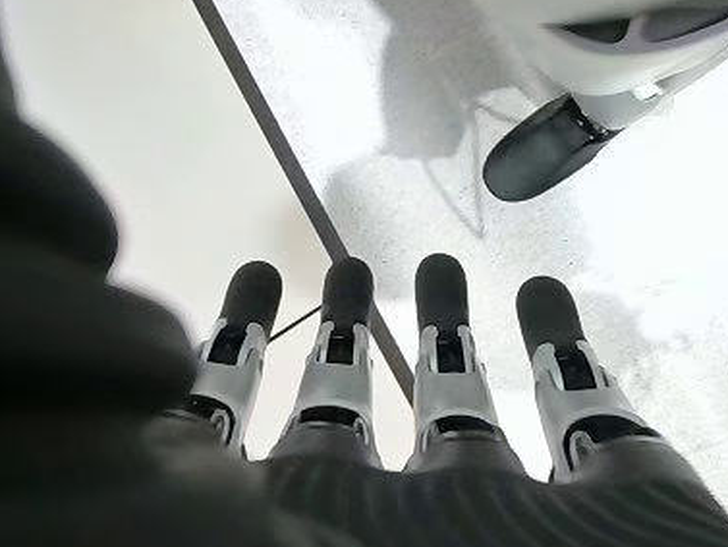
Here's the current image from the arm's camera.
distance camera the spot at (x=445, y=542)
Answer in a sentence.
Looking through the camera, the spot at (x=445, y=542) is about 6 centimetres away.
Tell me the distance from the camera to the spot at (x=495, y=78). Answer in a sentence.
The camera's distance to the spot at (x=495, y=78) comes out to 54 centimetres.
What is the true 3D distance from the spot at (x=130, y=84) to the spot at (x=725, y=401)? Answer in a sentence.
Going straight from the spot at (x=130, y=84) to the spot at (x=725, y=401) covers 57 centimetres.
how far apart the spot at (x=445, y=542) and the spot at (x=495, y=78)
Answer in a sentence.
The straight-line distance between the spot at (x=445, y=542) and the spot at (x=495, y=78) is 54 centimetres.
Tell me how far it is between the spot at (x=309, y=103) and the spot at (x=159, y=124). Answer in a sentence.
The distance separating the spot at (x=309, y=103) and the spot at (x=159, y=124) is roughly 21 centimetres.
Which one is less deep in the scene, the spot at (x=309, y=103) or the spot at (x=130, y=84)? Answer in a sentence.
Of the spot at (x=309, y=103) and the spot at (x=130, y=84), the lower depth value goes to the spot at (x=130, y=84).
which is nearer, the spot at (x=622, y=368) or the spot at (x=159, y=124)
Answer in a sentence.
The nearer to the camera, of the spot at (x=622, y=368) and the spot at (x=159, y=124), is the spot at (x=159, y=124).
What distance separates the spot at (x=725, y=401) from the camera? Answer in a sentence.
From the lens, the spot at (x=725, y=401) is about 53 centimetres away.
